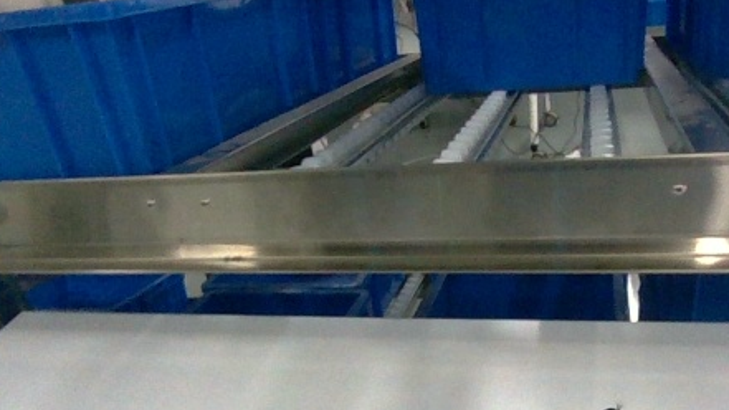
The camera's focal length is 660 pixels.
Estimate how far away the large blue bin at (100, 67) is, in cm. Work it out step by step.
Physical size ≈ 15.0 cm
Opposite edges: (93, 4), (113, 175)
Size in the image = √((113 - 93)² + (175 - 4)²) = 172 px
Depth = focal length · physical size / size in the image = 660 · 15.0 / 172 = 57.6 cm
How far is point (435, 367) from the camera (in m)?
0.597
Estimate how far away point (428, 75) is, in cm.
100.1
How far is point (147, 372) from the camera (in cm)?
64.4
